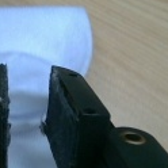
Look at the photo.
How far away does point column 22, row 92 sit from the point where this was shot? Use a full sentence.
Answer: From where the picture was taken, point column 22, row 92 is about 13.6 cm away.
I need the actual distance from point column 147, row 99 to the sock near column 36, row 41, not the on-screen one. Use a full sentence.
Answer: The distance separating point column 147, row 99 and the sock near column 36, row 41 is roughly 6.6 cm.
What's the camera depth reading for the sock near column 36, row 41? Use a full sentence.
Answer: From the look of it, the sock near column 36, row 41 is 15.8 cm from the camera.
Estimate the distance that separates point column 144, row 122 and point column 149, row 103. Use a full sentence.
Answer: The direct distance between point column 144, row 122 and point column 149, row 103 works out to 1.2 cm.
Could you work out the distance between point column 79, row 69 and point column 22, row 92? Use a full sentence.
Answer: Point column 79, row 69 and point column 22, row 92 sit about 3.7 cm from each other.
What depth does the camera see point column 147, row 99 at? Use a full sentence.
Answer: Point column 147, row 99 appears at a camera distance of 16.8 cm.
